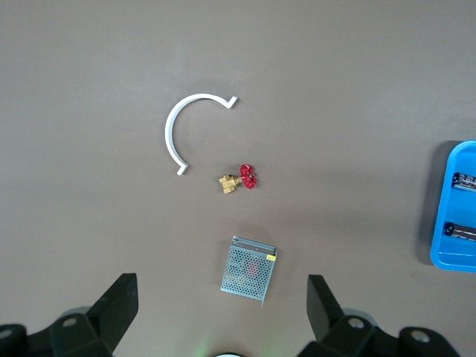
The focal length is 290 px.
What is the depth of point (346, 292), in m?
0.644
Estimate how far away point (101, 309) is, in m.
0.116
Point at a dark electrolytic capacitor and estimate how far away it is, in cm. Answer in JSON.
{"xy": [451, 230], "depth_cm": 57.7}
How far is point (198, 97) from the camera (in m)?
0.583
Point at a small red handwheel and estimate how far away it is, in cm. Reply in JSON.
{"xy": [247, 171], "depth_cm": 57.7}
